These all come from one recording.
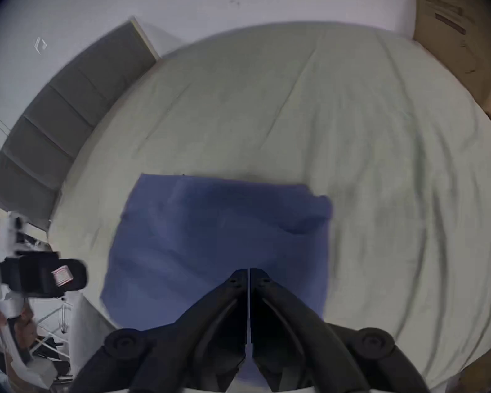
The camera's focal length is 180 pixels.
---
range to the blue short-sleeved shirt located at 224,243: 172 millimeters
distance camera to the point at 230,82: 326 millimeters
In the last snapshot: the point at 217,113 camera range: 281 millimeters
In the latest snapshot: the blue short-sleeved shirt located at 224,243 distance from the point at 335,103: 257 millimeters
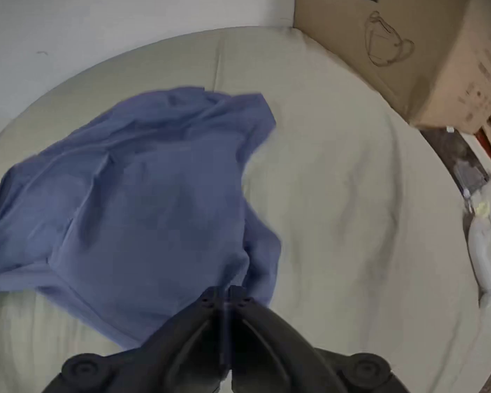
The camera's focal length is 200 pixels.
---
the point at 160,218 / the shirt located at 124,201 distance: 52 millimeters
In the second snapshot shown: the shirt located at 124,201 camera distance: 191 millimeters
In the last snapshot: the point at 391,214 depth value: 194 millimeters
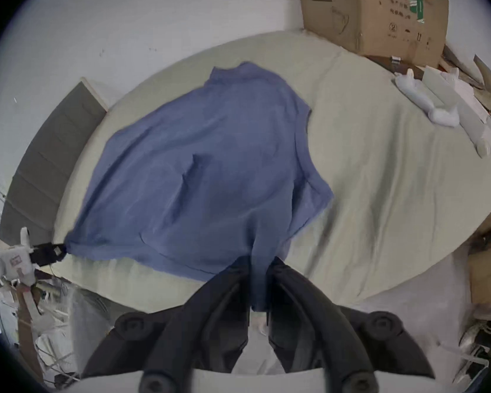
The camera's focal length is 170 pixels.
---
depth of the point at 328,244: 169 millimeters
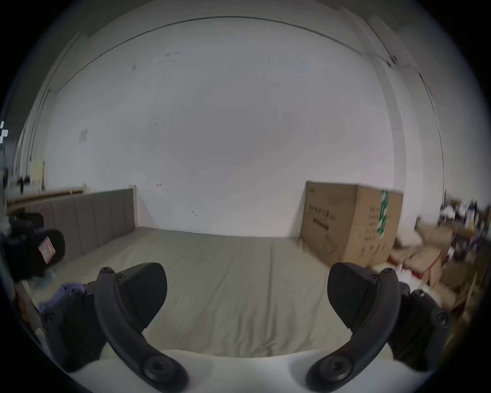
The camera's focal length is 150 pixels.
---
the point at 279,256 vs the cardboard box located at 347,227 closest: the cardboard box located at 347,227
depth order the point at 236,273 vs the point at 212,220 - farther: the point at 212,220
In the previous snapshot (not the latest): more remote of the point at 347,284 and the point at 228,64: the point at 228,64
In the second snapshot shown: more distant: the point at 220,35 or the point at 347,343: the point at 220,35
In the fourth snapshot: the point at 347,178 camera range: 1169 millimeters
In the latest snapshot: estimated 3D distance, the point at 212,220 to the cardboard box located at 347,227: 961 millimeters
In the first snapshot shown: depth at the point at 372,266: 130 millimeters
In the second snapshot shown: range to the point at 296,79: 320 millimeters
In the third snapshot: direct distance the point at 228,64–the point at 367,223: 608 millimeters
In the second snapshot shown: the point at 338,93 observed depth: 305 millimeters
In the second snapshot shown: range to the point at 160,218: 181 millimeters
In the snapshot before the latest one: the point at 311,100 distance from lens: 273 millimeters
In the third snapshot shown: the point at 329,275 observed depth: 157 millimeters
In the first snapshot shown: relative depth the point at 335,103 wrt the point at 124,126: -167 millimeters
